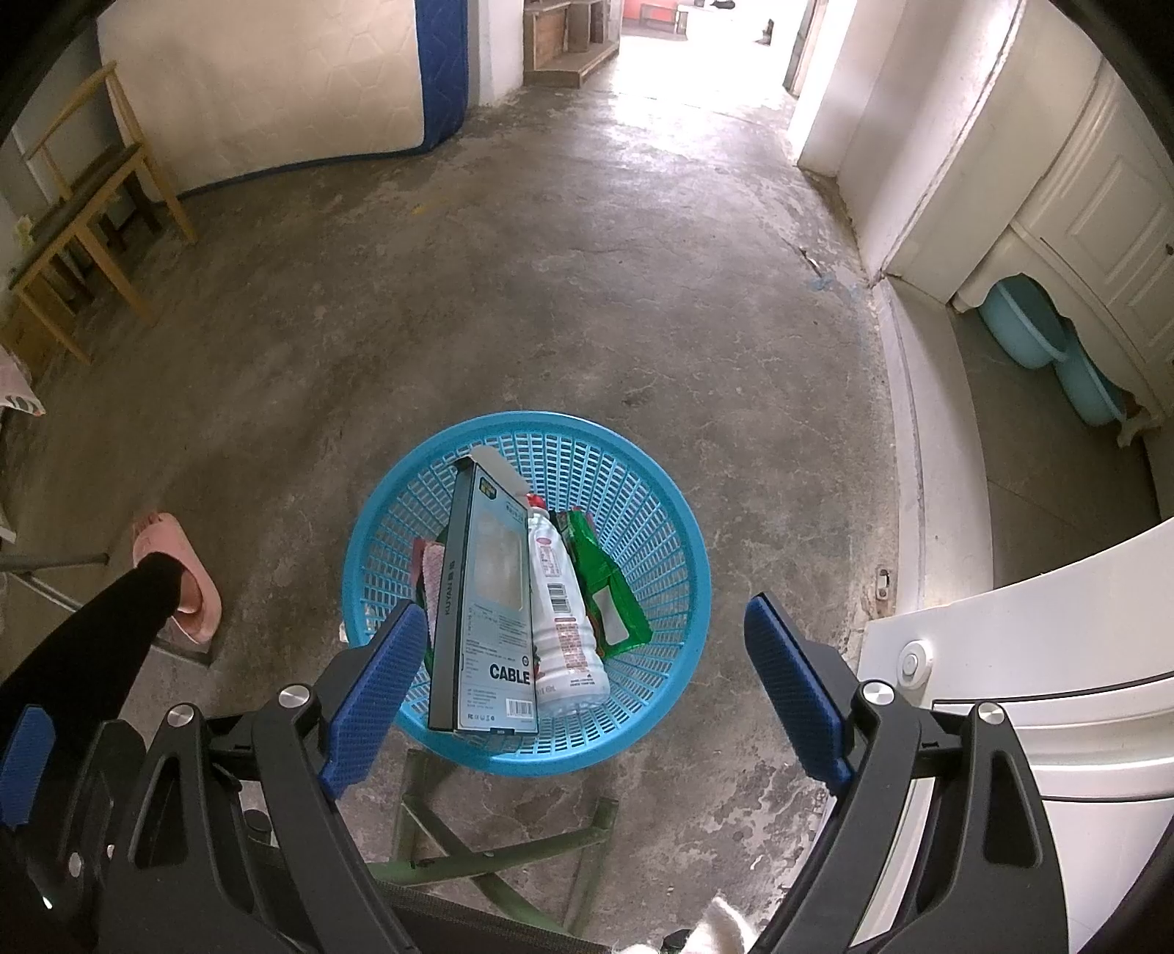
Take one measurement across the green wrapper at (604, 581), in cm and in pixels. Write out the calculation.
Physical size ≈ 12.9 cm
Opposite edges: (579, 510), (629, 650)
Apparent size = √((629 − 579)² + (650 − 510)²) = 149 px
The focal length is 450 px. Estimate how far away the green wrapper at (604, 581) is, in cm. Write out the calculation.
Depth = focal length × physical size / apparent size = 450 × 12.9 / 149 = 39.0 cm
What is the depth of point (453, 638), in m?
0.246
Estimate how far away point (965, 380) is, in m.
0.653
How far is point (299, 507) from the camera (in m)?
0.534
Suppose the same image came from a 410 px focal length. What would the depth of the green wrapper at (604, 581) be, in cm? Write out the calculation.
Depth = focal length × physical size / apparent size = 410 × 12.9 / 149 = 35.5 cm
